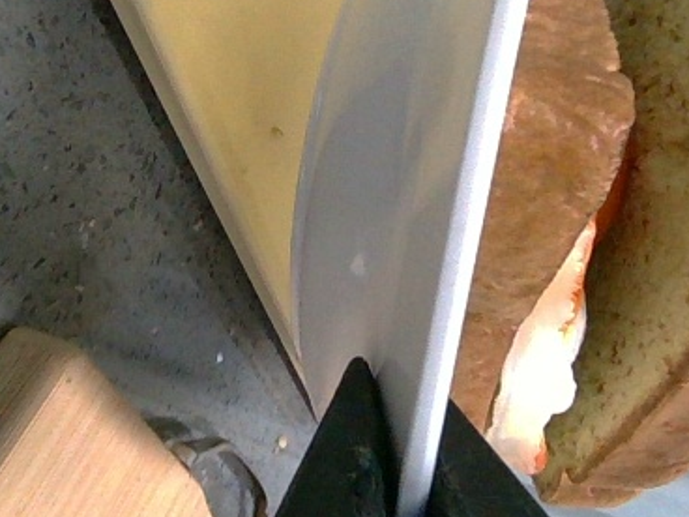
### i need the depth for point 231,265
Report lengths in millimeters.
213 mm

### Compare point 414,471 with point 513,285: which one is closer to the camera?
point 414,471

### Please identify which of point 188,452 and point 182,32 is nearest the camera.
point 182,32

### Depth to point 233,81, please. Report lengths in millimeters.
173 mm

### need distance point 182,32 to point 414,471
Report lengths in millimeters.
104 mm

